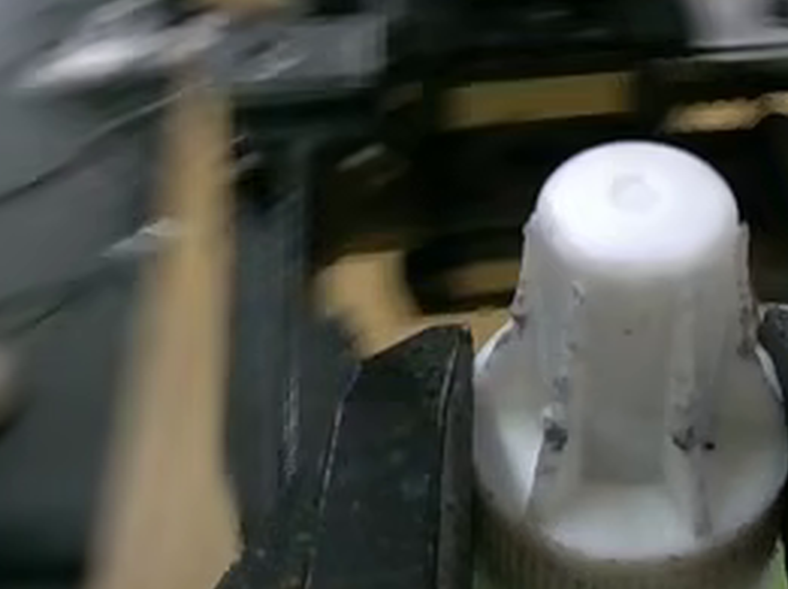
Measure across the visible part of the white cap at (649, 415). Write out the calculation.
True size ≈ 2.3 cm
Edges: (478, 415), (780, 415)
Size in the image = 780 − 478 = 302 px
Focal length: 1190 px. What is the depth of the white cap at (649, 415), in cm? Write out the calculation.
Distance = focal length × true size / size in the image = 1190 × 2.3 / 302 = 9.1 cm
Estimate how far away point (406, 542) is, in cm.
7.0
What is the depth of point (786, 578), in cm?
9.7
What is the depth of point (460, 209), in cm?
14.6
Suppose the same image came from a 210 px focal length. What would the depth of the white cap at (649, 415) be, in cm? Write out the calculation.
Distance = focal length × true size / size in the image = 210 × 2.3 / 302 = 1.6 cm
